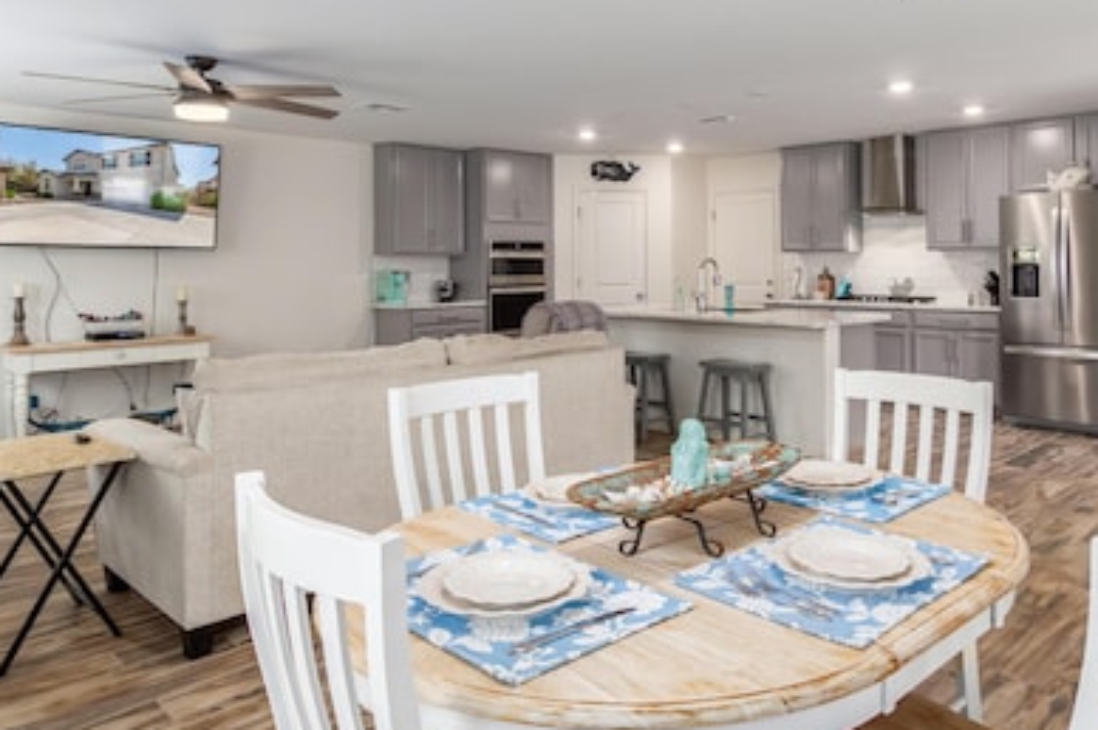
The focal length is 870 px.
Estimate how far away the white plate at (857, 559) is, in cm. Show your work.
Endpoints: (768, 544), (927, 567)
Physical size ≈ 27.7 cm
Size in the image = √((927 - 768)² + (567 - 544)²) = 161 px
Distance = focal length · physical size / size in the image = 870 · 27.7 / 161 = 149.7 cm
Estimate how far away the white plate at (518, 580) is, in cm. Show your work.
Endpoints: (437, 587), (580, 574)
Physical size ≈ 23.3 cm
Size in the image = √((580 - 437)² + (587 - 574)²) = 144 px
Distance = focal length · physical size / size in the image = 870 · 23.3 / 144 = 140.8 cm
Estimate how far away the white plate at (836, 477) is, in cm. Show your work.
Endpoints: (783, 473), (881, 478)
Physical size ≈ 22.9 cm
Size in the image = √((881 - 783)² + (478 - 473)²) = 98 px
Distance = focal length · physical size / size in the image = 870 · 22.9 / 98 = 203.3 cm
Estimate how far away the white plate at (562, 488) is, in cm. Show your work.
Endpoints: (522, 487), (591, 478)
Physical size ≈ 15.5 cm
Size in the image = √((591 - 522)² + (487 - 478)²) = 70 px
Distance = focal length · physical size / size in the image = 870 · 15.5 / 70 = 192.6 cm
